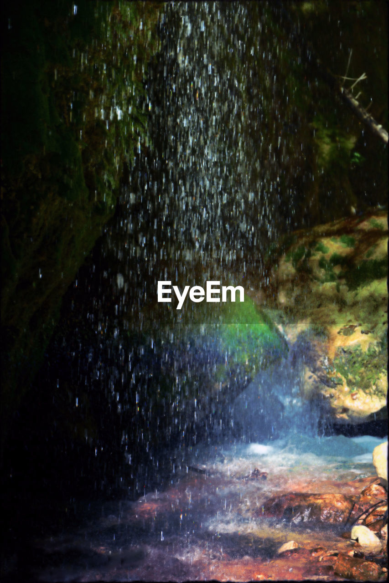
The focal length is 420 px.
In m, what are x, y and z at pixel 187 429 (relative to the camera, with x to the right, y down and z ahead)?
(-0.11, 2.14, 6.45)

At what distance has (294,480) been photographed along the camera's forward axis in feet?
17.5

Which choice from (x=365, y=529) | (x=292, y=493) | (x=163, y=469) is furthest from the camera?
(x=163, y=469)

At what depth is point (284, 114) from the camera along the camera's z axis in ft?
22.1

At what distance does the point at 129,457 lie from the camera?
19.2ft

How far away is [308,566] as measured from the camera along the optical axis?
341 cm

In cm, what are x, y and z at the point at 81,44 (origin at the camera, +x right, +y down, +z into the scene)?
(-96, -210, 354)

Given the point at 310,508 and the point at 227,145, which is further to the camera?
the point at 227,145

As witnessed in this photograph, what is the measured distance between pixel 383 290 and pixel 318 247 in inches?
47.0

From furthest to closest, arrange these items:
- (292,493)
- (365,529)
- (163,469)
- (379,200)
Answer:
(379,200), (163,469), (292,493), (365,529)

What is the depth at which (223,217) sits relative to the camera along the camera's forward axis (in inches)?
295

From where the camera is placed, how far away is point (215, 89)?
678 cm

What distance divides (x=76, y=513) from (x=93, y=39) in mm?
4752

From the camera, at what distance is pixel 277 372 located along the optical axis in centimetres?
691

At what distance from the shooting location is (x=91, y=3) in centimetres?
322

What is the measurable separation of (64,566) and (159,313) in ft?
12.5

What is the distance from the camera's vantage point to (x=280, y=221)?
23.5 feet

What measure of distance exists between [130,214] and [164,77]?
2.13 meters

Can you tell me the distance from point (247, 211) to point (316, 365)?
290cm

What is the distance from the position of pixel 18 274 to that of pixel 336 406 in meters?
4.86

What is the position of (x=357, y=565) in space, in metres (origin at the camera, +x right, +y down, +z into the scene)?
(1.28, 2.15, 3.25)

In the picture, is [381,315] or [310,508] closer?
[310,508]

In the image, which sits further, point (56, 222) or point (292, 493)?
point (292, 493)
